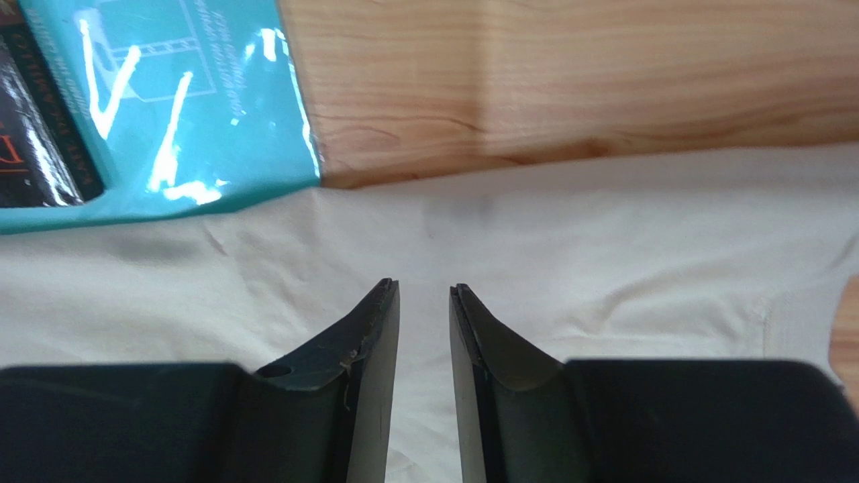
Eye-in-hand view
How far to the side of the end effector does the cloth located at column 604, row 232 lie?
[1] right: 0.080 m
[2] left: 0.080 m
1
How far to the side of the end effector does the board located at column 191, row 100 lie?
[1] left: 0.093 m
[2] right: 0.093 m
1
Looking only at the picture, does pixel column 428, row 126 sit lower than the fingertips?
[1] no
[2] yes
1
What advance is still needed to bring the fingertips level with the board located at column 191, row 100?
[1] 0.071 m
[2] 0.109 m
1
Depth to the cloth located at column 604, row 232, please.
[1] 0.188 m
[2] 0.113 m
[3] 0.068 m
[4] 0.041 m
1
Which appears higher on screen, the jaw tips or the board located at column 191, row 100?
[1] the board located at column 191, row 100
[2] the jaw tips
1
